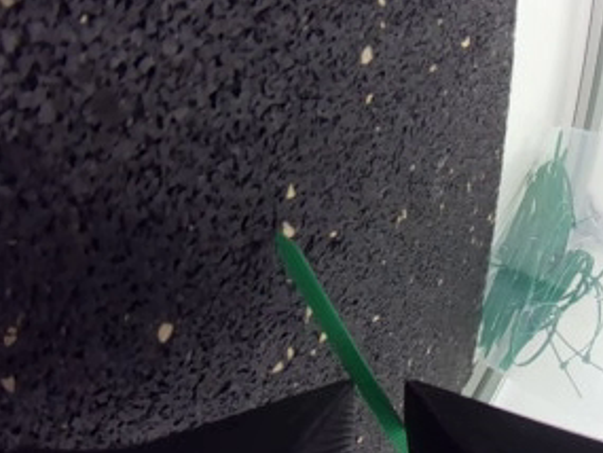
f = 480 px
What's farther from the viewpoint: the spot at column 161, row 295 or the spot at column 297, row 360? the spot at column 297, row 360
How far back from the lens is the spot at column 121, row 178? around 8 cm
Estimate the distance that separates the spot at column 161, row 295 and the spot at column 94, row 87. around 4 cm
Distance of the spot at column 94, row 87 from the lens? around 7 cm
Which is further into the scene, the spot at column 151, row 22 or the spot at column 477, row 223? the spot at column 477, row 223
depth from camera for the spot at column 246, row 329 around 12 cm
